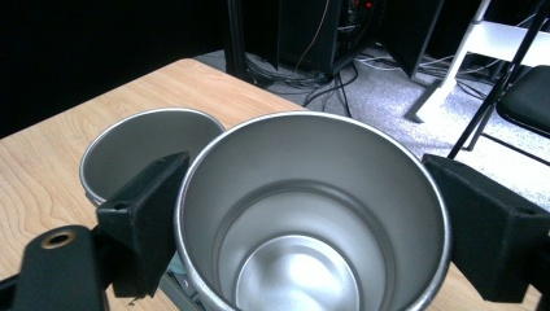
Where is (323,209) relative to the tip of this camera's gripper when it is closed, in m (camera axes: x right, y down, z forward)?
(0.012, 0.016, 0.007)

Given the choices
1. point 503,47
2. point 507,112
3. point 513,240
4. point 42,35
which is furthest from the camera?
point 503,47

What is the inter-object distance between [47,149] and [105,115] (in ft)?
0.310

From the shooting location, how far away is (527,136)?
1.332 meters

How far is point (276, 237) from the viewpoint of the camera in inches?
4.96

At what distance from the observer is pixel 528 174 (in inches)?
46.07

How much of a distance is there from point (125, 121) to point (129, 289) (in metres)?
0.146

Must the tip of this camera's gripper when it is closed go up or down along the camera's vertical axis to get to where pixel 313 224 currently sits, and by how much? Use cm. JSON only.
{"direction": "down", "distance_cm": 2.4}

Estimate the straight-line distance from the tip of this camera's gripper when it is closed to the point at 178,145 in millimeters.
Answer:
129

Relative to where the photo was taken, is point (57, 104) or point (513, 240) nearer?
point (513, 240)

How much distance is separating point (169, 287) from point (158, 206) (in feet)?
0.703

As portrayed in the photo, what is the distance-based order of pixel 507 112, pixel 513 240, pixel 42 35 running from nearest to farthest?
pixel 513 240
pixel 507 112
pixel 42 35

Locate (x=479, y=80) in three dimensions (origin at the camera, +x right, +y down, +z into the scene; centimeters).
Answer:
(125.5, -45.6, 171.5)

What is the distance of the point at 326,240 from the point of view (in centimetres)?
12.3

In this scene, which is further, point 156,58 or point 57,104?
point 156,58

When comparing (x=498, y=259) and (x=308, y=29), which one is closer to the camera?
(x=498, y=259)

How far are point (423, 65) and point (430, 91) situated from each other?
28.0 centimetres

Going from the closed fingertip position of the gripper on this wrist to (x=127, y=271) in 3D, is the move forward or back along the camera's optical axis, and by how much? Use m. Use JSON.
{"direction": "back", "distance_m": 0.047}

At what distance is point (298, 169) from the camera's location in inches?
4.44

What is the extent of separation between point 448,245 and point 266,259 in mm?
73

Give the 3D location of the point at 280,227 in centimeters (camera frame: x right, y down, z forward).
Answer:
(0.3, 3.2, 12.5)

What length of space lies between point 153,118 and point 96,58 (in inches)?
42.49

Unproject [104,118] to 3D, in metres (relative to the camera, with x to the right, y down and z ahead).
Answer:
(-0.275, -0.059, 0.452)

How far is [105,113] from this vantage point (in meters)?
0.462

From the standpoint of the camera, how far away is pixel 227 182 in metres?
0.098

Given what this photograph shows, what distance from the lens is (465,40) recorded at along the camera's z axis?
1.417 metres

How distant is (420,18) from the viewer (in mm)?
1399
